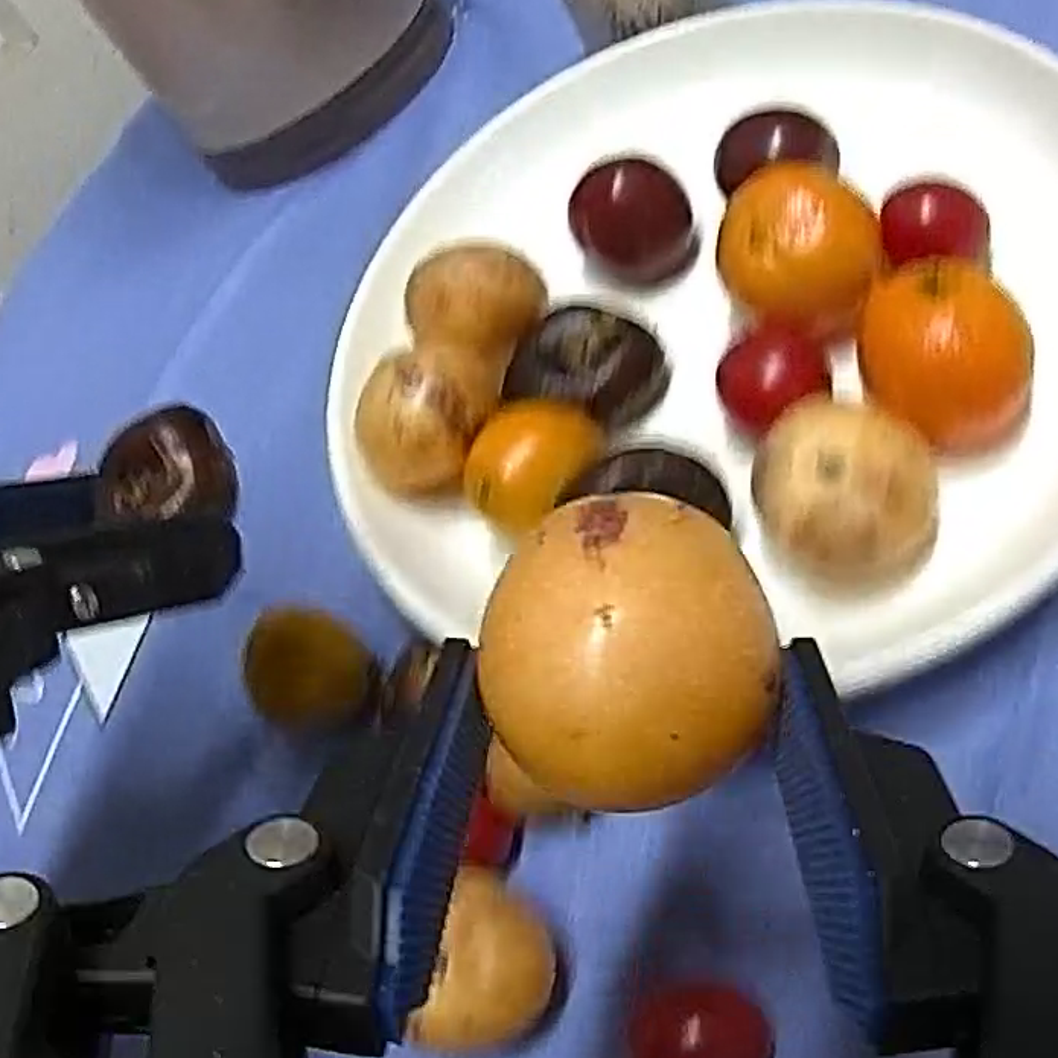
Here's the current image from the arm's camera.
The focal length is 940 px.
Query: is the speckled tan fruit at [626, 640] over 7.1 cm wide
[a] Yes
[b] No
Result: b
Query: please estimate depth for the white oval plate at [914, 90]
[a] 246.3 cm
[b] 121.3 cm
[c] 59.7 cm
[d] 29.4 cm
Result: d
